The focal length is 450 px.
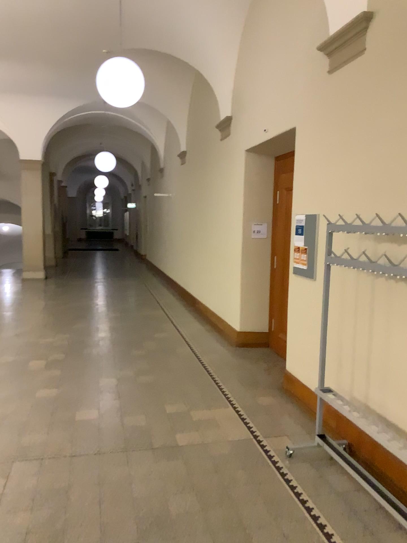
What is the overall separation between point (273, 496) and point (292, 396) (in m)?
1.61

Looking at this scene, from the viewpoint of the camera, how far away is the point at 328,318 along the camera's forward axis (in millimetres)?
3830

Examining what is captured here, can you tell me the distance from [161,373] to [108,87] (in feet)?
10.2

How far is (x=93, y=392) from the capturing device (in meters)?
4.42

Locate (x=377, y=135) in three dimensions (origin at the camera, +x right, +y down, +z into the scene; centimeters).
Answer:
(123, -91, 316)

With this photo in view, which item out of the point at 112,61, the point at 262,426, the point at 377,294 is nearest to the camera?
the point at 377,294

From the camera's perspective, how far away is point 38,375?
4.79m

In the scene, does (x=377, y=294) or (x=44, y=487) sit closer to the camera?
(x=44, y=487)

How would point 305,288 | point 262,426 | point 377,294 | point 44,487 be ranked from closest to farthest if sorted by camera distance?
point 44,487 → point 377,294 → point 262,426 → point 305,288

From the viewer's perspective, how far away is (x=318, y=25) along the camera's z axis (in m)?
3.98

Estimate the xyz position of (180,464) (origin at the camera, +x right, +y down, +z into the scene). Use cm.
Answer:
(-16, 142, 321)

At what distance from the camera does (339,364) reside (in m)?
3.73

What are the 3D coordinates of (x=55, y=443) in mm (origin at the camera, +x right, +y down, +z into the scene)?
(-1135, 1367, 3457)

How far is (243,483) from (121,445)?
101 centimetres

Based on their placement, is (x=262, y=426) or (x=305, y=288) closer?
(x=262, y=426)

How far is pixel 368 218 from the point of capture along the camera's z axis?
10.8 ft

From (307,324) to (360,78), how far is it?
217cm

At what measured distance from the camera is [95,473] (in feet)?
10.0

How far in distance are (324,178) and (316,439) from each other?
2181mm

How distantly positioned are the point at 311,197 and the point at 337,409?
1.94 m

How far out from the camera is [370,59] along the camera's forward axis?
3.21 metres

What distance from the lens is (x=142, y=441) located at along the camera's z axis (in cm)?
353

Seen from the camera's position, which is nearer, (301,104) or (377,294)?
(377,294)
